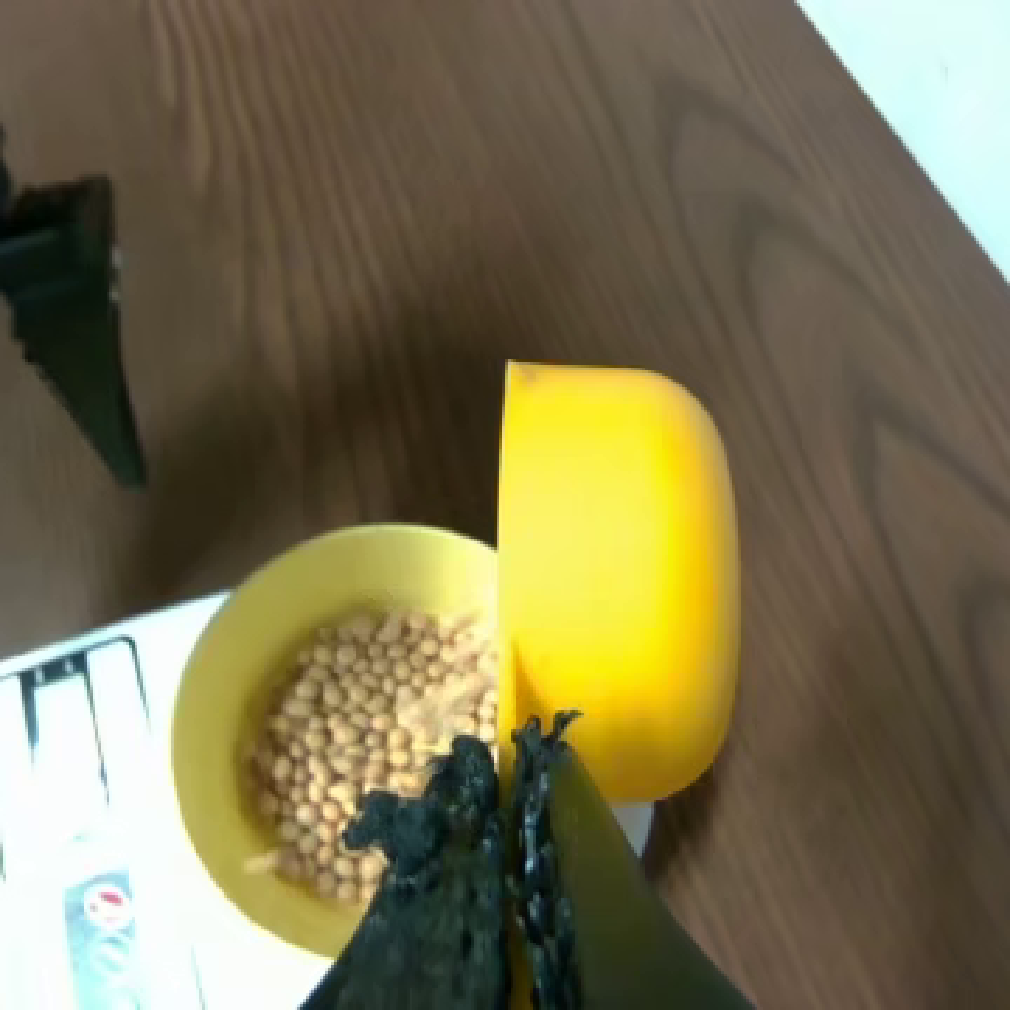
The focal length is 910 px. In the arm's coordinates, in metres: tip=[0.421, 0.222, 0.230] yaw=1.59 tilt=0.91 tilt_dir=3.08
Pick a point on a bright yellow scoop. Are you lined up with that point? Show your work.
Bright yellow scoop: pixel (615, 537)
Spot straight below the gripper: (407, 930)
Error right in the picture ≈ 0.018 m
Error up in the picture ≈ 0.037 m
Picture right, in the arm's axes = (cos(yaw), sin(yaw)) = (cos(1.59), sin(1.59)) = (-0.019, 1.000)
Picture up, in the arm's axes = (-sin(yaw), cos(yaw)) = (-1.000, -0.019)
Move = error right × picture right + error up × picture up = 0.018 × (-0.019, 1.000) + 0.037 × (-1.000, -0.019) = (-0.037, 0.017) m
Target = tip + move = (0.421, 0.222) + (-0.037, 0.017) = (0.384, 0.239) m
Length of the move = √((-0.037)² + 0.017²) = 0.041 m
Lined up (within 0.02 m)? 0.041 ≥ 0.02, so no
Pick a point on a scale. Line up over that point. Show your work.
Scale: pixel (116, 935)
Spot straight below the gripper: (407, 930)
Error right in the picture ≈ -0.090 m
Error up in the picture ≈ -0.003 m
Picture right, in the arm's axes = (cos(yaw), sin(yaw)) = (cos(1.59), sin(1.59)) = (-0.019, 1.000)
Picture up, in the arm's axes = (-sin(yaw), cos(yaw)) = (-1.000, -0.019)
Move = error right × picture right + error up × picture up = -0.090 × (-0.019, 1.000) + (-0.003) × (-1.000, -0.019) = (0.005, -0.090) m
Target = tip + move = (0.421, 0.222) + (0.005, -0.090) = (0.426, 0.132) m
Length of the move = √(0.005² + (-0.090)²) = 0.090 m
Lined up already (within 0.02 m)? 0.090 ≥ 0.02, so no
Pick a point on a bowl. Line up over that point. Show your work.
Bowl: pixel (385, 565)
Spot straight below the gripper: (407, 930)
Error right in the picture ≈ -0.013 m
Error up in the picture ≈ 0.099 m
Picture right, in the arm's axes = (cos(yaw), sin(yaw)) = (cos(1.59), sin(1.59)) = (-0.019, 1.000)
Picture up, in the arm's axes = (-sin(yaw), cos(yaw)) = (-1.000, -0.019)
Move = error right × picture right + error up × picture up = -0.013 × (-0.019, 1.000) + 0.099 × (-1.000, -0.019) = (-0.099, -0.015) m
Target = tip + move = (0.421, 0.222) + (-0.099, -0.015) = (0.322, 0.207) m
Length of the move = √((-0.099)² + (-0.015)²) = 0.100 m
Lined up already (within 0.02 m)? 0.100 ≥ 0.02, so no
